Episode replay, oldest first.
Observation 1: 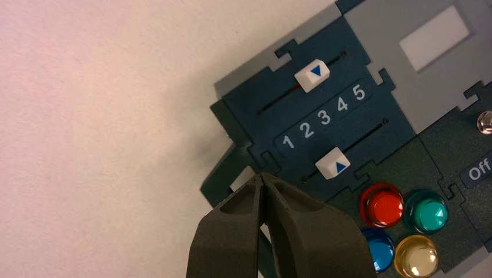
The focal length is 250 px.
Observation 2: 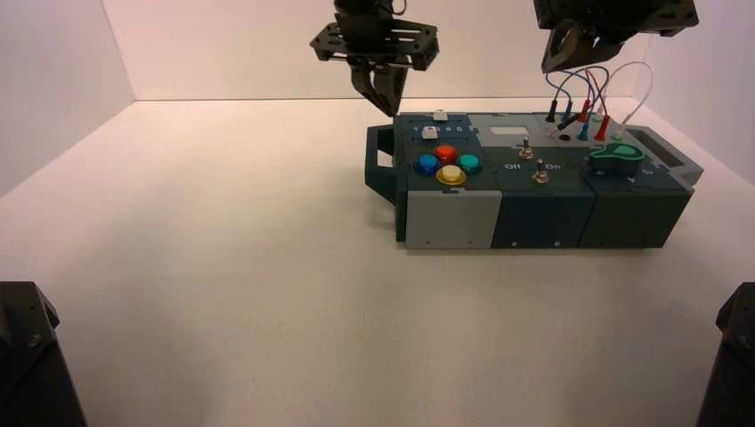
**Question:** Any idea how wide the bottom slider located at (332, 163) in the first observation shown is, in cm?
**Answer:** 1.8 centimeters

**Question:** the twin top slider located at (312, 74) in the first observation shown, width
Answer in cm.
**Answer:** 1.9 centimeters

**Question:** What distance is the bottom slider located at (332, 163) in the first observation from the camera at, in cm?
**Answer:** 15.7 centimeters

